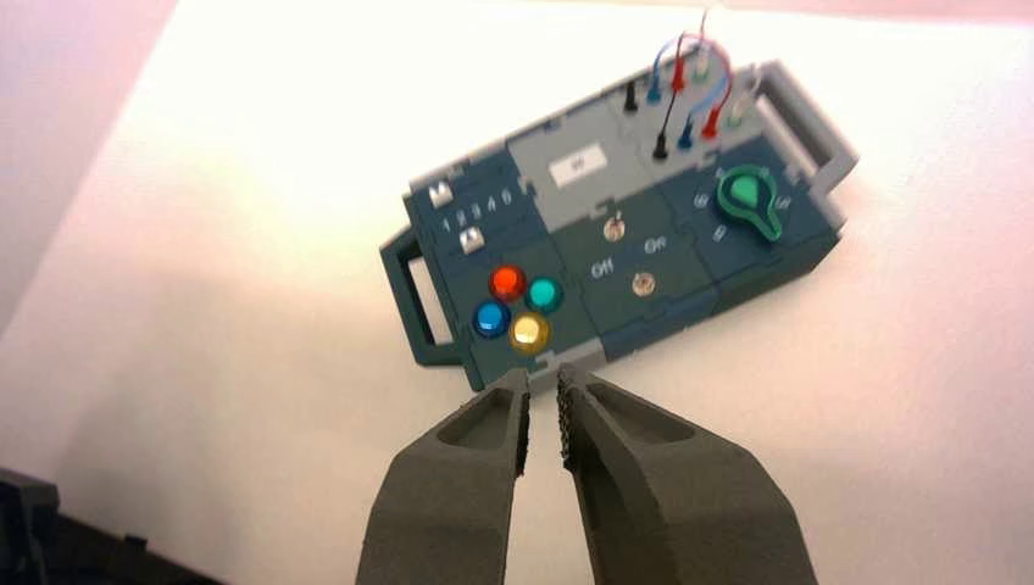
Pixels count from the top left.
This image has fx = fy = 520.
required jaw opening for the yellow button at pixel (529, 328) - 3 centimetres
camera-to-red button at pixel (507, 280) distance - 43 centimetres
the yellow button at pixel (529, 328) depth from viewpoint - 41 centimetres
